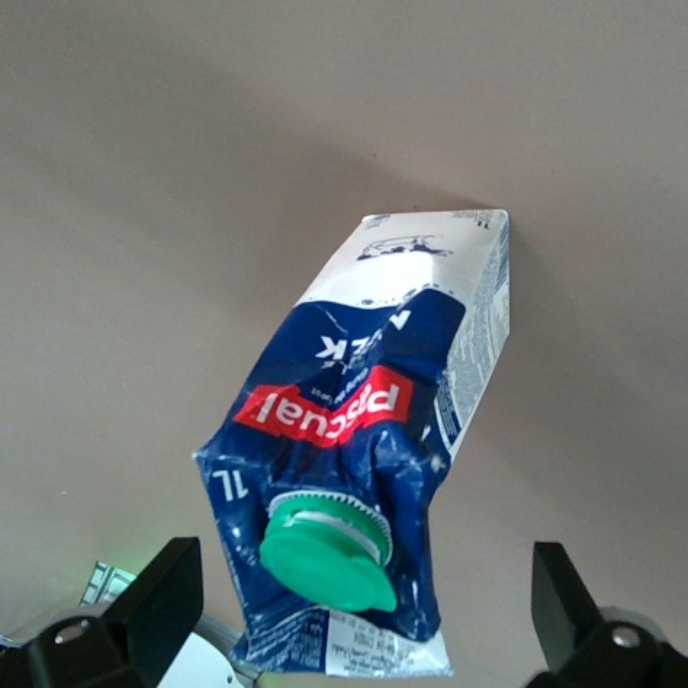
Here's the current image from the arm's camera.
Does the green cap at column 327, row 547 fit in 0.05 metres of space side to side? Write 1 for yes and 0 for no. 1
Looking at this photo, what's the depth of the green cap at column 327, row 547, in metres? 0.12
